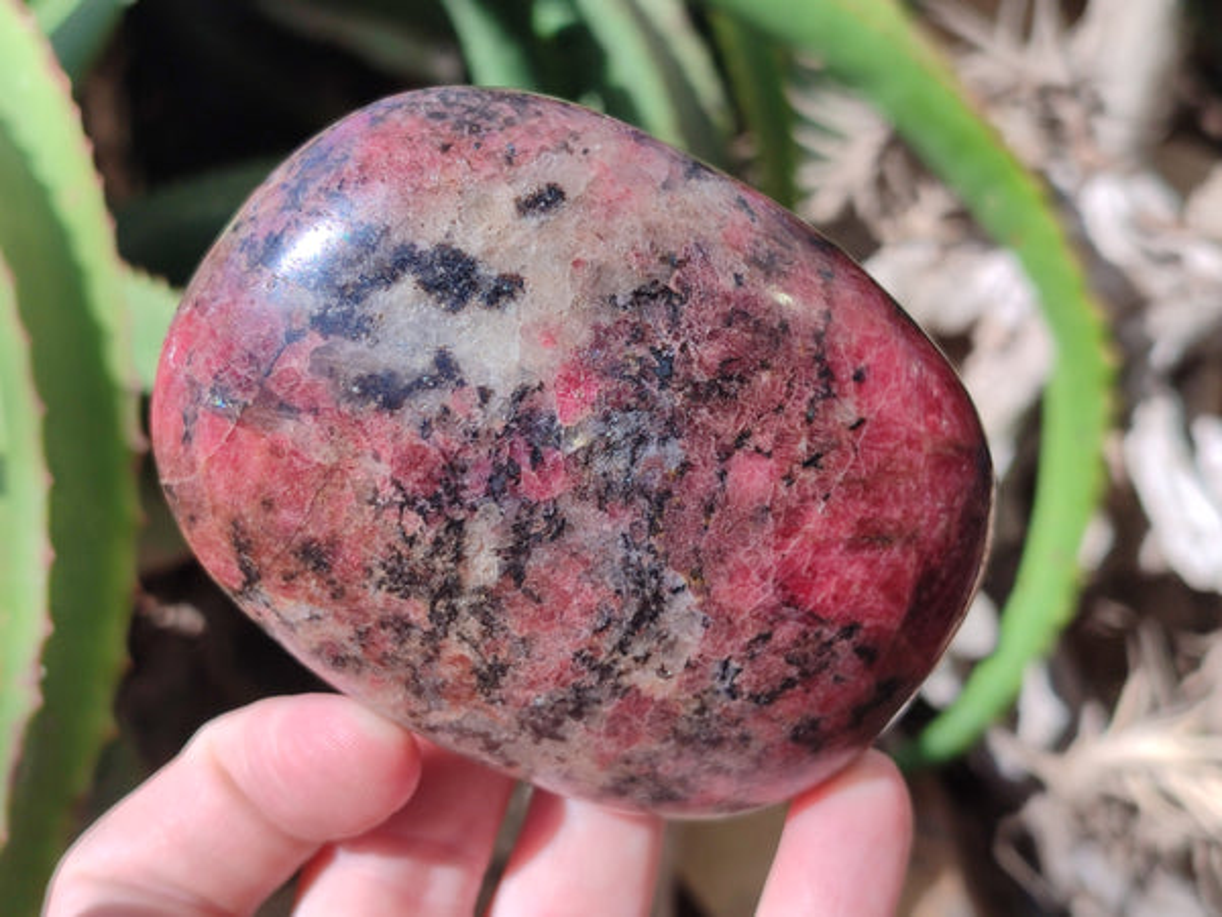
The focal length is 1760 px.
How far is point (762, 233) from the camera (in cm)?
18.1
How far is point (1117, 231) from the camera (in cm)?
23.6
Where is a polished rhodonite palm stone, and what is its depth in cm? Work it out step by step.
Location: (569, 455)
Endpoints: (202, 265), (948, 638)
Size in the image = √((948 - 202)² + (638 - 265)²) = 834 px
True size ≈ 8.3 cm
Depth = focal length × true size / size in the image = 1760 × 8.3 / 834 = 17.5 cm
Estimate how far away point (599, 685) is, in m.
0.176
